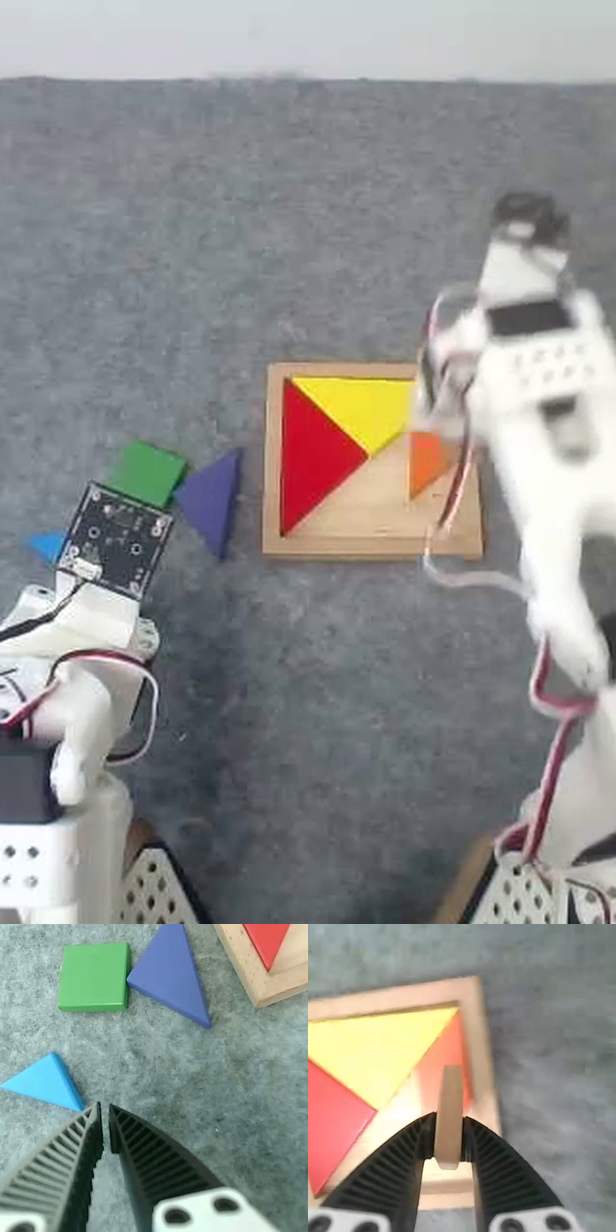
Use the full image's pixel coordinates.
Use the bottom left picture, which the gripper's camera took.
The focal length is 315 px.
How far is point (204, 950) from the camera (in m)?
0.16
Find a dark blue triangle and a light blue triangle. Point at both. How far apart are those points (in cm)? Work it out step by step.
Dark blue triangle: at (172, 968), depth ~ 15.5 cm
Light blue triangle: at (45, 1081), depth ~ 14.9 cm
Offset in the image plane ~ 8.2 cm
Depth offset = 15.5 - 14.9 = 0.6 cm
Distance = sqrt(offset in the image plane**2 + depth offset**2) = sqrt(8.2**2 + 0.6**2) = 8.2 cm
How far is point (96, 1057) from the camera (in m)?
0.16
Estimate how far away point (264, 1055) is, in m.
0.14
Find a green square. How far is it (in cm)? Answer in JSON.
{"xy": [94, 976], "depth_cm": 16.1}
